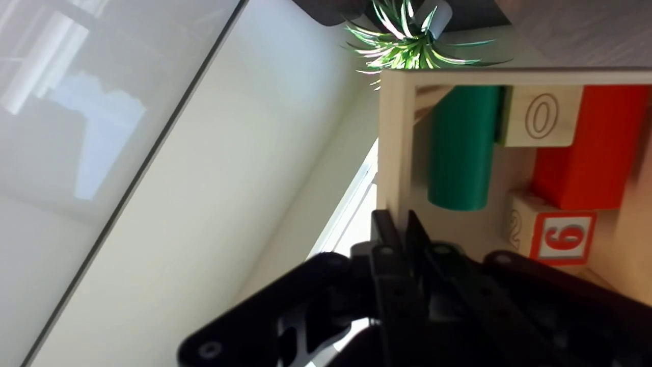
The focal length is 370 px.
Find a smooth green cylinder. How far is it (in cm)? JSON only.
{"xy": [465, 112], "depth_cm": 17.4}
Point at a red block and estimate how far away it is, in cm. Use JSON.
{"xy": [582, 169], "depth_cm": 18.9}
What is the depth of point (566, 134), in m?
0.18
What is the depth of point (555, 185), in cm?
19.8
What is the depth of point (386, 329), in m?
0.08
